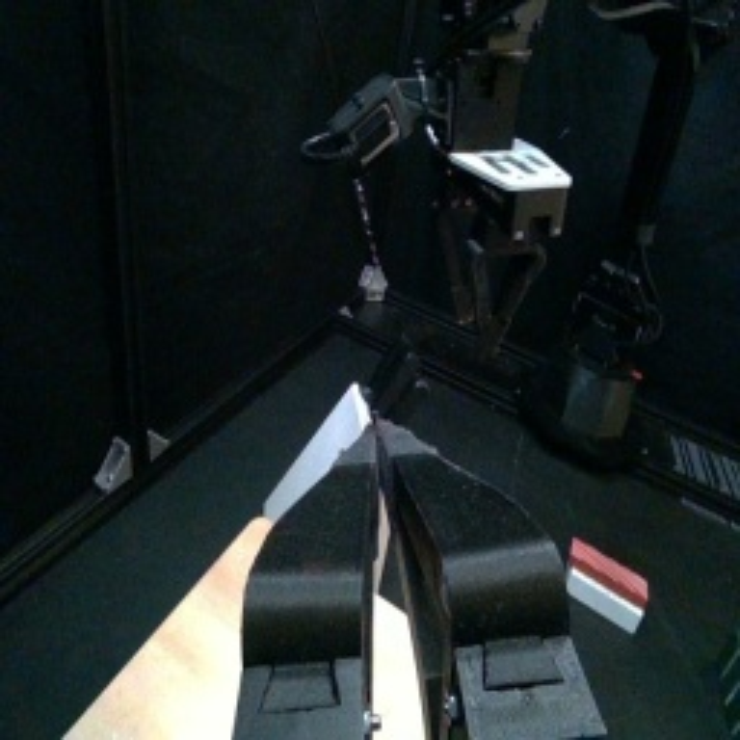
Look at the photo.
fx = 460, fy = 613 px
Input: how far away is the spot at pixel (x=218, y=533) from the camera in this shot
[m]
Output: 0.463
Input: depth from camera for the spot at pixel (x=41, y=102)
[m]
Output: 0.336
Input: Give me the range from the camera to the spot at pixel (x=59, y=368). [m]
Output: 0.395
Input: How far off is the spot at pixel (x=59, y=605) from whoever took this picture, in m?
Output: 0.380
Input: Which is closer to where the photo was taken from, the spot at pixel (x=406, y=669) or the spot at pixel (x=102, y=235)?
Output: spot at pixel (x=406, y=669)
Input: How far is the spot at pixel (x=108, y=278) from me, looking through this camera, in m?
Output: 0.417
